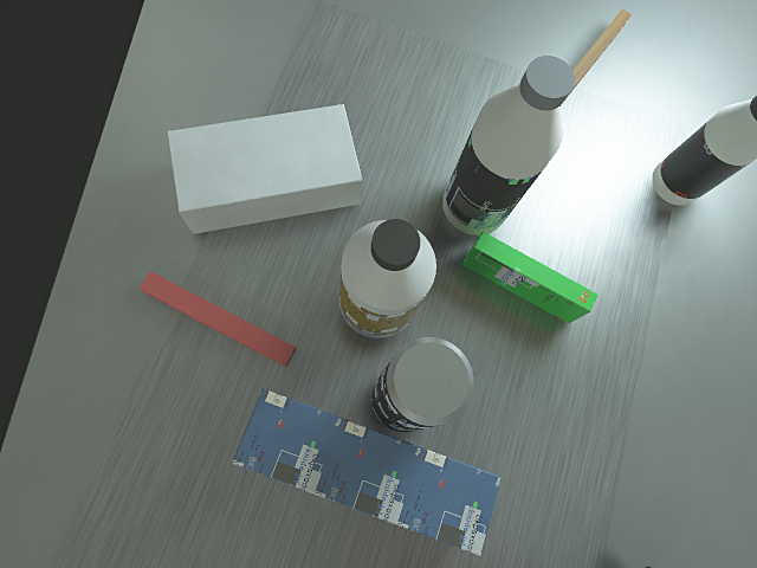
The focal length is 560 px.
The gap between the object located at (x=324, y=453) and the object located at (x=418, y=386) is 9 mm.
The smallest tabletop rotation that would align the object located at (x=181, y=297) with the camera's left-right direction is 27 degrees.
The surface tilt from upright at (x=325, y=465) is 90 degrees.
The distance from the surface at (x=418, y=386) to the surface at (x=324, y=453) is 89 mm.
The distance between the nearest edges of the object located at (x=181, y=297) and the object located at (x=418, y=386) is 71 mm.
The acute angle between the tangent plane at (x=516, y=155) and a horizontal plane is 65 degrees.
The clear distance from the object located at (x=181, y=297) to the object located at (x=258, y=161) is 46 mm.
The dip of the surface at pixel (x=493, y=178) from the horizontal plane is 90 degrees.
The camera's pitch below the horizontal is 73 degrees.
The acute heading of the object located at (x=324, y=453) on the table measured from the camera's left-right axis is 20 degrees.
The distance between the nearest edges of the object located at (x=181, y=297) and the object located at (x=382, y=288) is 47 mm.
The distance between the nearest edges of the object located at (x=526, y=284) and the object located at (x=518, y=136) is 14 mm.
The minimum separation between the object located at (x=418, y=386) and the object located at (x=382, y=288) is 26 mm.
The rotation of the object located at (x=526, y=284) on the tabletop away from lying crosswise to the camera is 29 degrees.
